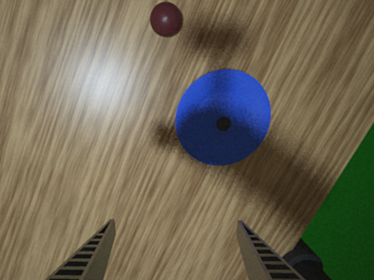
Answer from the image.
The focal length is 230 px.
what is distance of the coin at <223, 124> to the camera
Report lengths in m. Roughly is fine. 0.38
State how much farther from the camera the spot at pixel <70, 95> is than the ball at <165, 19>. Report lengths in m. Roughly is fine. 0.04
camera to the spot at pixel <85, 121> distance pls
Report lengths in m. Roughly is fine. 0.34
